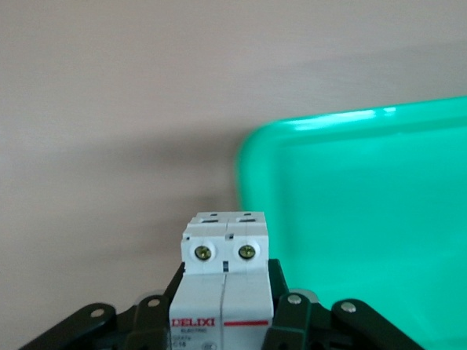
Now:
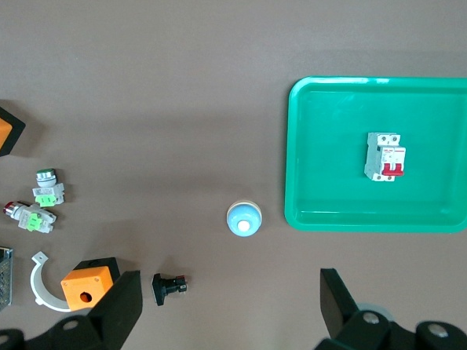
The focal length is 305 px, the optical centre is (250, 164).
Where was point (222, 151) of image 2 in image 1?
[126, 284]
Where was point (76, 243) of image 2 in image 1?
out of view
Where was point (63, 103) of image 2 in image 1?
out of view
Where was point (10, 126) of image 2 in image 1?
out of view
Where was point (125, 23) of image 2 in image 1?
out of view
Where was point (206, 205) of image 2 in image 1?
out of view
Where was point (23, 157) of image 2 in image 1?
out of view
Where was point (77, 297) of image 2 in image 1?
out of view
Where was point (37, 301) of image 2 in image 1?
out of view
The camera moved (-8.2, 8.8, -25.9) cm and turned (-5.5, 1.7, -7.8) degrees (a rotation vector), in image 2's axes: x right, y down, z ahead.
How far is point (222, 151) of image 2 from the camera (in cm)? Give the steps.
Same point in image 1: (126, 284)
Lens distortion: small
With the camera's turn undone = (126, 284) rotated by (5.5, -1.7, 7.8) degrees = (106, 235)
Shift in x = 106 − 222 = -116 px
Pixels from centre = 106 − 250 = -144 px
Depth = (focal length × move right − pixels from centre × move ahead) / shift = (305 × (-8.2) − (-144) × (-25.9)) / (-116) = (-2501 − 3729.6) / (-116) = -6230.6 / (-116) = 53.7 cm
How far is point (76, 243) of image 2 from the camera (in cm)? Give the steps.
Same point in image 1: out of view, so can't triangulate
Estimated depth ≈ 58.1 cm
